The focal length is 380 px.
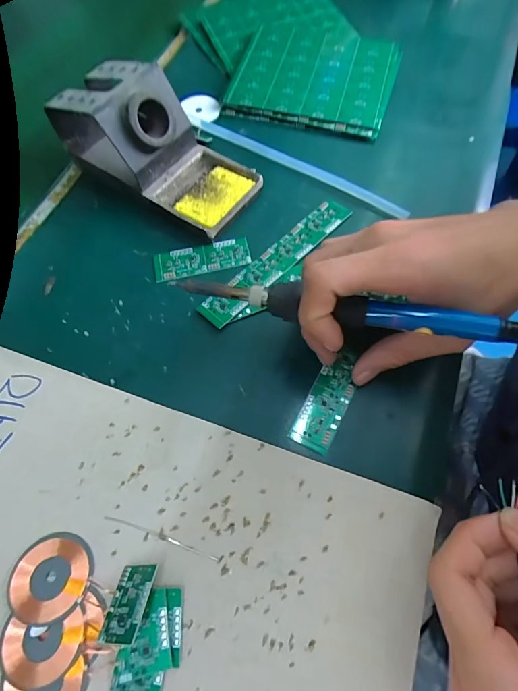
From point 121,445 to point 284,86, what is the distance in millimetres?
349

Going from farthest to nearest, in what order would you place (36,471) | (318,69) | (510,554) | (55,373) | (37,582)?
(318,69), (55,373), (36,471), (37,582), (510,554)

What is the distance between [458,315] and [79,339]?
0.240 meters

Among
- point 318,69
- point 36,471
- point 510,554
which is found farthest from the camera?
point 318,69

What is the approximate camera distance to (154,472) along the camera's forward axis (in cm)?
22.7

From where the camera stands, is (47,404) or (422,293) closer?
(422,293)

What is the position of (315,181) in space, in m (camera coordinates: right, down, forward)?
(0.048, -0.140, 0.323)

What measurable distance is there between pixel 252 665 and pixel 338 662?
0.042 meters

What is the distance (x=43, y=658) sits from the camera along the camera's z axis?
185mm

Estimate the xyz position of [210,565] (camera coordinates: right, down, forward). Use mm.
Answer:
(-26, 119, 206)

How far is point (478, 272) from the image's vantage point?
7.51 inches

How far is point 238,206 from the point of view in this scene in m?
0.299

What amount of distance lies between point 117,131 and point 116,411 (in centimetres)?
19.4

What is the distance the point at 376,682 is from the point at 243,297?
204 mm

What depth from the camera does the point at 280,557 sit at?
0.678 ft

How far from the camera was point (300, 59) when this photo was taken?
376mm

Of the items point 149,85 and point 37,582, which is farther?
point 149,85

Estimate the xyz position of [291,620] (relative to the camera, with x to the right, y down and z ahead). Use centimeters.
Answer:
(1.6, 14.1, 19.5)

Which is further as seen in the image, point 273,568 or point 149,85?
point 149,85

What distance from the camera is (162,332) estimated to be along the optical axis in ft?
0.876

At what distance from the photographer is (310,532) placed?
21.1 centimetres

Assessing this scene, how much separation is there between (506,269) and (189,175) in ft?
0.800

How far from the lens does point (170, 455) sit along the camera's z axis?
23.0 cm
